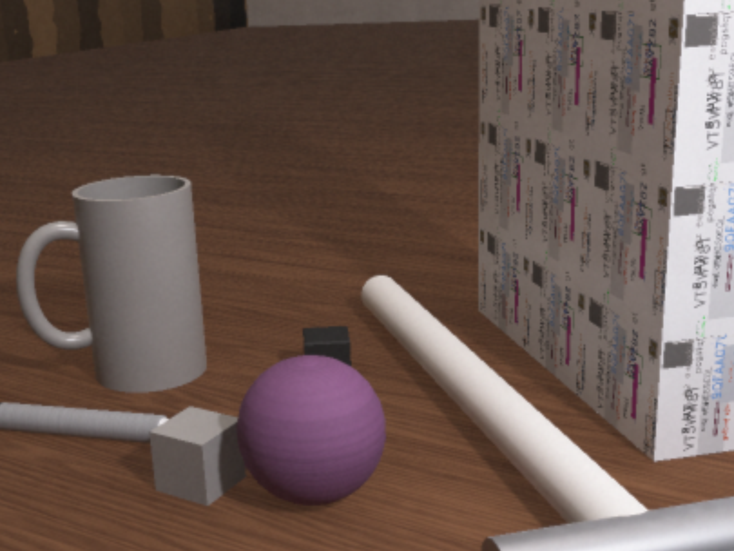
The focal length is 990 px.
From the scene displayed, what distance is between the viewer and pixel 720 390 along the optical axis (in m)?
0.449

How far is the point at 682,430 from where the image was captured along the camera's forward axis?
17.73 inches

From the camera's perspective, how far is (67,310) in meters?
0.676

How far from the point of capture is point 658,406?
0.444 metres

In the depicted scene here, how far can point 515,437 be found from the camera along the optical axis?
433 mm

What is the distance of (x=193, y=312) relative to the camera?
21.46 inches

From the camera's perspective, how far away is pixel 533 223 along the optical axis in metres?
0.551
